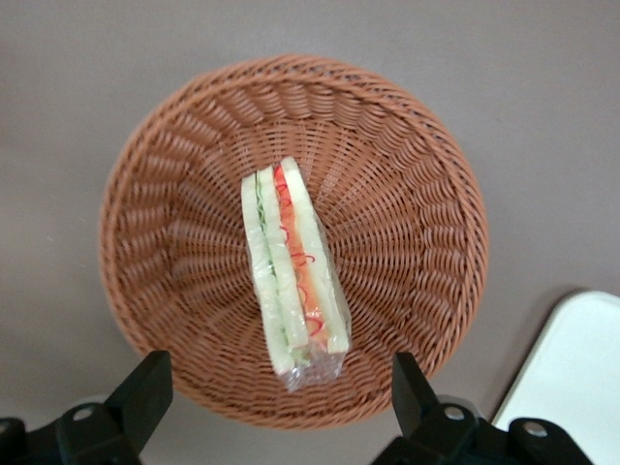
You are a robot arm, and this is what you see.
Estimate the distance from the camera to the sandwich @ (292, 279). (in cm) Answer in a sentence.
In this image, the depth of the sandwich @ (292, 279) is roughly 23.5cm.

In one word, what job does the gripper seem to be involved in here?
Picking

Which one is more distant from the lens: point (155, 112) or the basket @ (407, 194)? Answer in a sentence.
Of the pair point (155, 112) and the basket @ (407, 194), the one farther out is the basket @ (407, 194).

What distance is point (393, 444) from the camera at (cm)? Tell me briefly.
From the lens, point (393, 444) is about 8.5cm away.

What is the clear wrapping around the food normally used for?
It keeps food fresh and clean until someone eats it.

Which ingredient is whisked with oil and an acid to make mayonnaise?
Egg yolk

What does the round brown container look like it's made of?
Woven wicker

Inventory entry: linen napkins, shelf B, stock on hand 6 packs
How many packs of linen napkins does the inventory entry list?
The entry lists 6 packs of linen napkins.

